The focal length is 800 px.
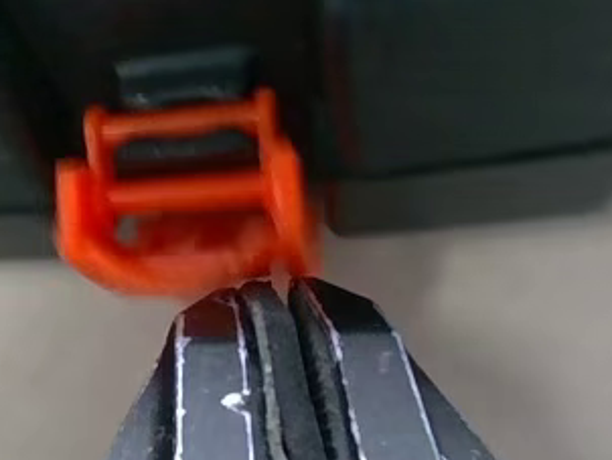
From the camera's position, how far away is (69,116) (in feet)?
0.309

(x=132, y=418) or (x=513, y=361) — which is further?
(x=513, y=361)

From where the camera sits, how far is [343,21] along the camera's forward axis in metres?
0.074

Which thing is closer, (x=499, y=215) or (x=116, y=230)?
(x=116, y=230)

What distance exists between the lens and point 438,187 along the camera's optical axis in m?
0.104

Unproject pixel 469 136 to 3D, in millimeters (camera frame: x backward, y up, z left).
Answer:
(-94, 10, -18)

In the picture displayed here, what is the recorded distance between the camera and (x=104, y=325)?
11.5 centimetres

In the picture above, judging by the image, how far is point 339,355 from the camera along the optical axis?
0.241ft

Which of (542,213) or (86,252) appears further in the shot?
(542,213)

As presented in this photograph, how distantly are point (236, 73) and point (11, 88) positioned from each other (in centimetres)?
2.4

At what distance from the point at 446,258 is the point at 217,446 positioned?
0.192 feet

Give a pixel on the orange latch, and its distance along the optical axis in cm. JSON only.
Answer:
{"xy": [177, 193], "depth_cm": 8.5}

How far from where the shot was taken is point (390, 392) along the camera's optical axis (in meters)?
0.071

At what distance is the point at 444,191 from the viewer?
10.5cm

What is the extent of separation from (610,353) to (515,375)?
1.2cm

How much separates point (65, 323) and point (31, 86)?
44mm

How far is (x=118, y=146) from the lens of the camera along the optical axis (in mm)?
88

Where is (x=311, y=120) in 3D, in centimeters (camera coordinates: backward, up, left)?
(-9.5, 1.3, 0.0)
